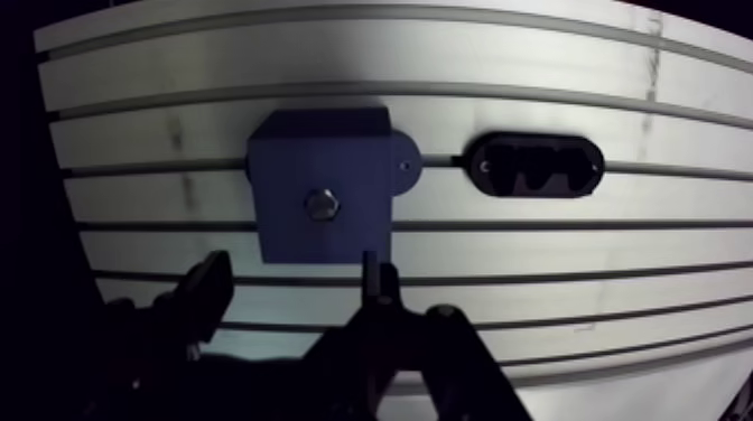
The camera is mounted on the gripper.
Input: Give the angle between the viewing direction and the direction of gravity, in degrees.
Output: 26
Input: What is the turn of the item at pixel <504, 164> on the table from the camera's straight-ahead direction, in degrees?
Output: 88
